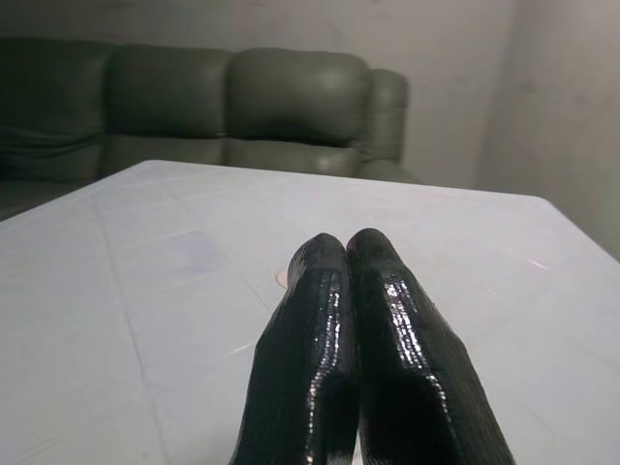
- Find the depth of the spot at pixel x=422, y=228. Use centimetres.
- 54.6 cm
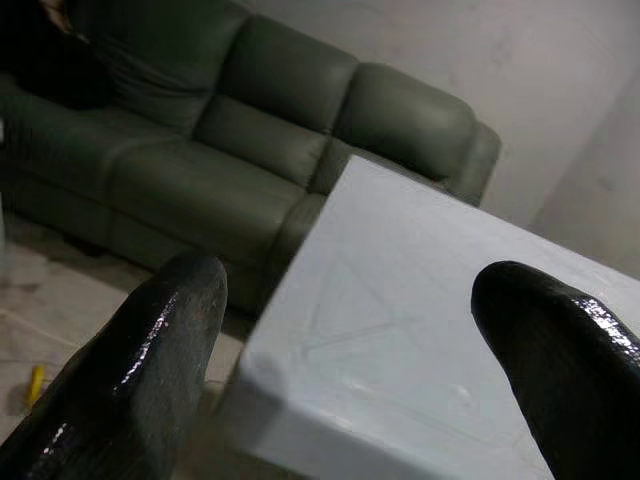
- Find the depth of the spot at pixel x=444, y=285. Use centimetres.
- 44.7 cm
